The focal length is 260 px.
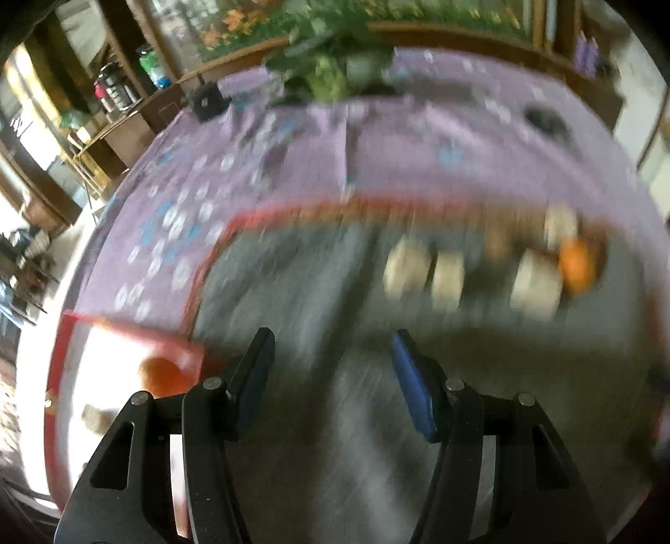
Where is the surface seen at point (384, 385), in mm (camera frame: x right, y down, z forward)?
(27, 58, 123)

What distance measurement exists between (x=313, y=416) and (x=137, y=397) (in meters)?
0.088

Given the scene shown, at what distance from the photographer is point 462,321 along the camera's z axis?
0.130 meters

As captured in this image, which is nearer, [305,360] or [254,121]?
[305,360]

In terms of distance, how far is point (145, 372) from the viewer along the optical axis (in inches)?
4.25

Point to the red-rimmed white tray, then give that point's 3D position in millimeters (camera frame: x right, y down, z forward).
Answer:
[126, 331], at (-147, 42, 138)

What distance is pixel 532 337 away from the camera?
0.116 m

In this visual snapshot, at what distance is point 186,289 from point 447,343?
190 mm

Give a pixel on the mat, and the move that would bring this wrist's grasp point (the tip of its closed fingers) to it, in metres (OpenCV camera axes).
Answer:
(314, 293), offset (-0.010, -0.023, 0.022)

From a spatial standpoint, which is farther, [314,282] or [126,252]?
[126,252]

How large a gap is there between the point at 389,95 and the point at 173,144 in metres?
0.340

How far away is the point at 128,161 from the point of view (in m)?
1.131

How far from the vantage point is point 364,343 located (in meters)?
0.136

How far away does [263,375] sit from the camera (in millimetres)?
96

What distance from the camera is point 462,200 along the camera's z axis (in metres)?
0.163

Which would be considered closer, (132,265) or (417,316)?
(417,316)

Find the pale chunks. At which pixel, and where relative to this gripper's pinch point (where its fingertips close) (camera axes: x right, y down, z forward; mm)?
(406,268), offset (41, -37, 6)

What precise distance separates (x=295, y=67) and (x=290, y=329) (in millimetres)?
286

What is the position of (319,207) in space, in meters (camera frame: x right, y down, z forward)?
(-0.009, -0.046, 0.177)

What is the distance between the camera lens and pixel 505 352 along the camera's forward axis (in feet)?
0.384
